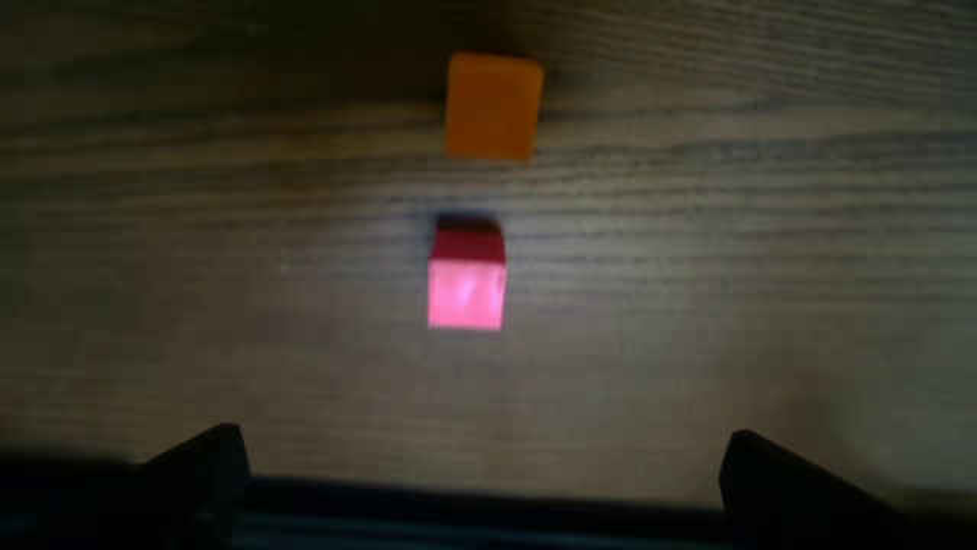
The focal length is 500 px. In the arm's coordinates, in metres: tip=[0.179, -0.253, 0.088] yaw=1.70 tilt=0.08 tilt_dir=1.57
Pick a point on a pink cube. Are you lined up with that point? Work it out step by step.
Pink cube: pixel (466, 268)
Going straight down, the gripper lands at: (474, 285)
Error right in the picture ≈ -0.002 m
Error up in the picture ≈ 0.006 m
Picture right, in the arm's axes = (cos(yaw), sin(yaw)) = (cos(1.70), sin(1.70)) = (-0.129, 0.992)
Picture up, in the arm's axes = (-sin(yaw), cos(yaw)) = (-0.992, -0.129)
Move = error right × picture right + error up × picture up = -0.002 × (-0.129, 0.992) + 0.006 × (-0.992, -0.129) = (-0.006, -0.003) m
Goal = tip + move = (0.179, -0.253) + (-0.006, -0.003) = (0.173, -0.256) m
Distance to move = √((-0.006)² + (-0.003)²) = 0.007 m
Lined up (within 0.02 m)? 0.007 < 0.02, so yes
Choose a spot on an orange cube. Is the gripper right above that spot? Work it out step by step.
Orange cube: pixel (493, 81)
Going straight down, the gripper lands at: (474, 285)
Error right in the picture ≈ 0.007 m
Error up in the picture ≈ 0.062 m
Picture right, in the arm's axes = (cos(yaw), sin(yaw)) = (cos(1.70), sin(1.70)) = (-0.129, 0.992)
Picture up, in the arm's axes = (-sin(yaw), cos(yaw)) = (-0.992, -0.129)
Move = error right × picture right + error up × picture up = 0.007 × (-0.129, 0.992) + 0.062 × (-0.992, -0.129) = (-0.062, -0.001) m
Goal = tip + move = (0.179, -0.253) + (-0.062, -0.001) = (0.117, -0.254) m
Distance to move = √((-0.062)² + (-0.001)²) = 0.062 m
Lined up (within 0.02 m)? 0.062 ≥ 0.02, so no
